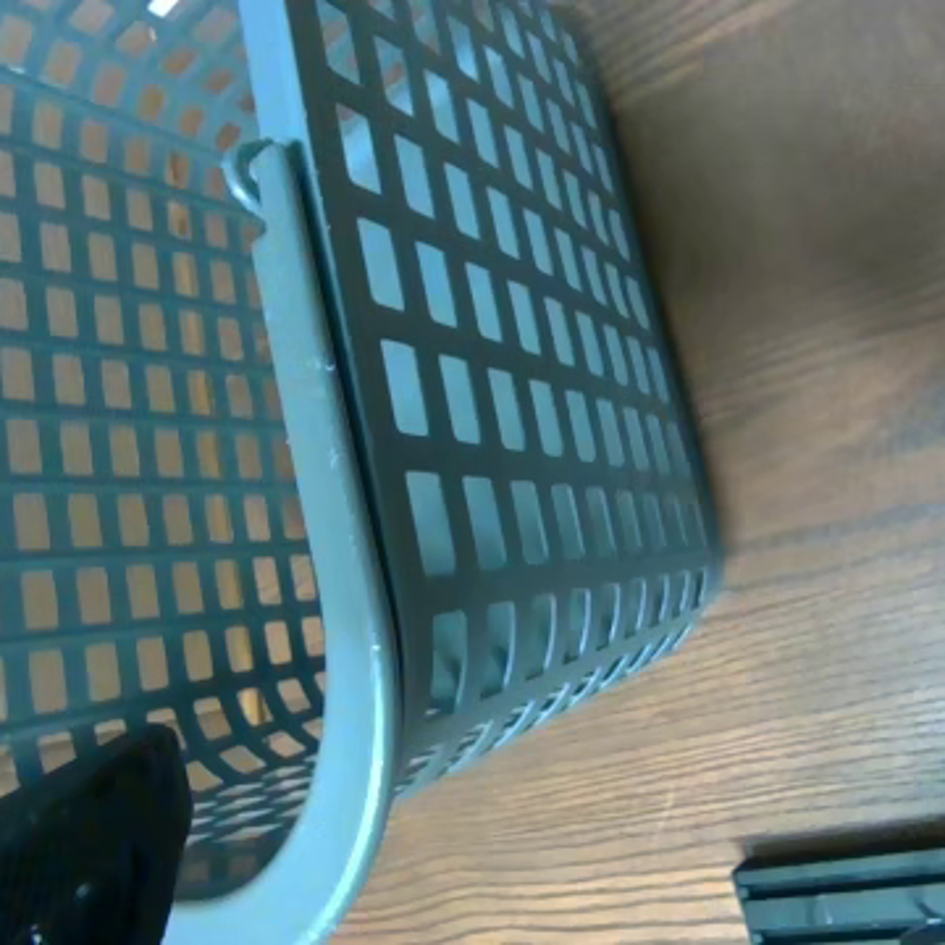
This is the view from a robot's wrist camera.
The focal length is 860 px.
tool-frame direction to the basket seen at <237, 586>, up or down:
Down.
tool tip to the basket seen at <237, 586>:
13.2 inches.
